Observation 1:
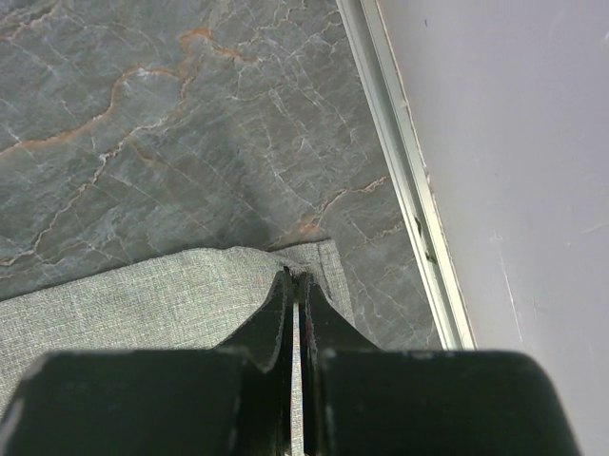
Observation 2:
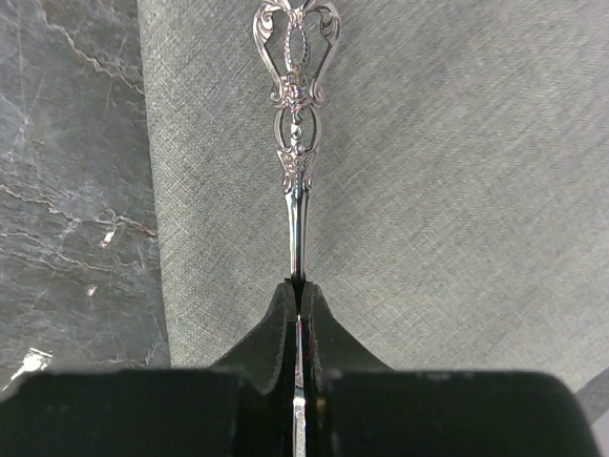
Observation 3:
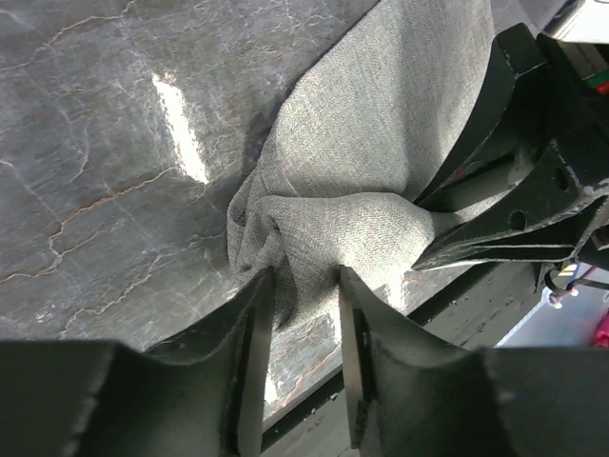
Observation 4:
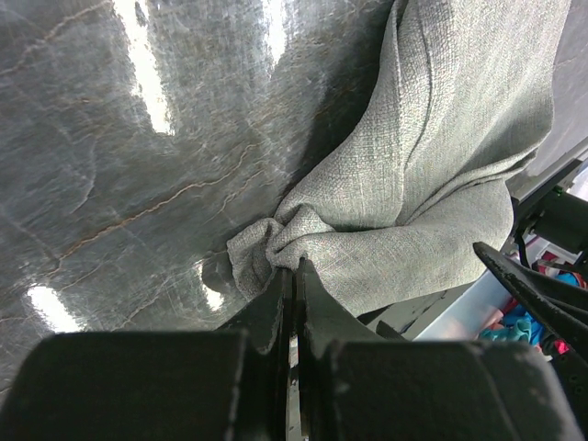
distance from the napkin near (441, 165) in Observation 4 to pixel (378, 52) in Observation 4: 10.2 centimeters
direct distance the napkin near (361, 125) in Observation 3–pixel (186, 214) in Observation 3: 9.6 centimeters
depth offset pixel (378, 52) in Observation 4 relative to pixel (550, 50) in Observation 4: -8.8 centimeters
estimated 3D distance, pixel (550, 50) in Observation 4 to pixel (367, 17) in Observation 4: 17.1 centimeters
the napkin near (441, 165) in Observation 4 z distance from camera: 21.5 centimeters
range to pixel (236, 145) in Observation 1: 17.6 centimeters
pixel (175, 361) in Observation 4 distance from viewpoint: 3.2 centimeters
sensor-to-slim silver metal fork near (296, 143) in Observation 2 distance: 13.3 centimeters
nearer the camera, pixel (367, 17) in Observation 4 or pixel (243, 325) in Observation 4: pixel (243, 325) in Observation 4
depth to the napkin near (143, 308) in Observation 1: 16.9 centimeters
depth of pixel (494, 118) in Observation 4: 22.3 centimeters
